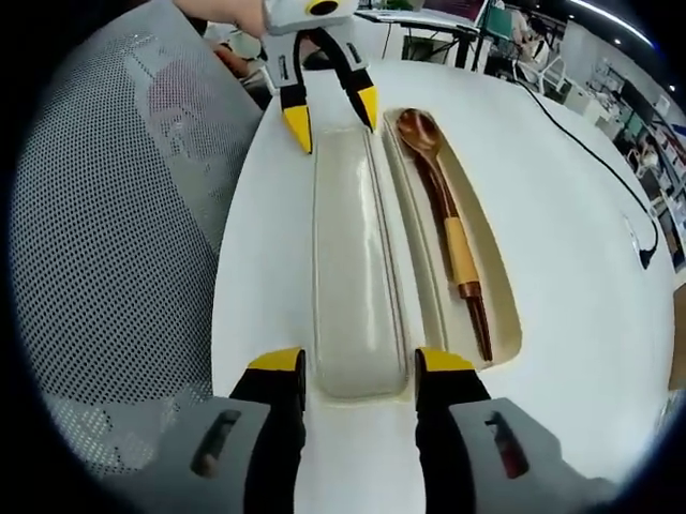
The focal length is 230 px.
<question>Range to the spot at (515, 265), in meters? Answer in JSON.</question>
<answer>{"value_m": 0.146}</answer>
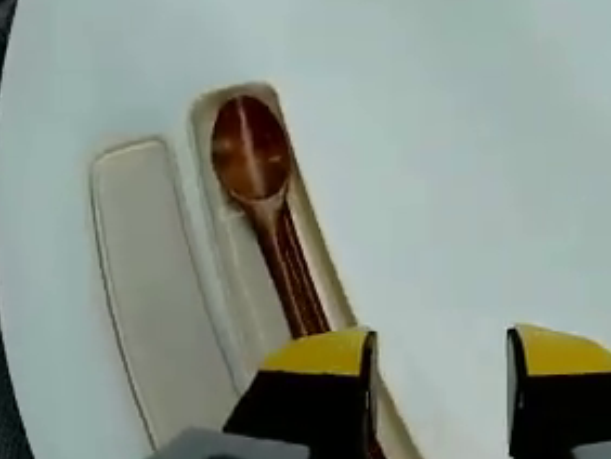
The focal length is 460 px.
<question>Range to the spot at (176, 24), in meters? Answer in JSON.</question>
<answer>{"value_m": 0.298}</answer>
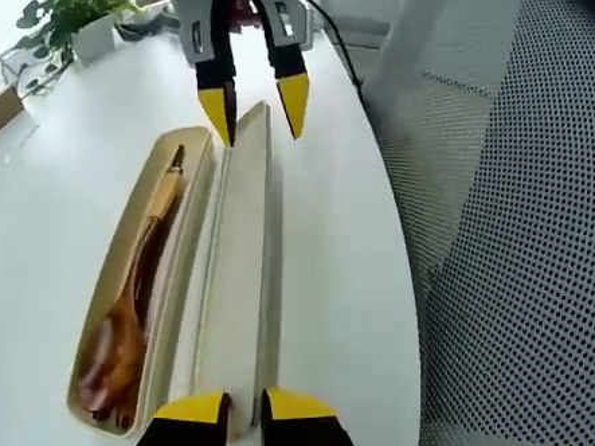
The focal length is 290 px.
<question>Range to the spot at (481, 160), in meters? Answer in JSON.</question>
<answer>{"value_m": 0.162}</answer>
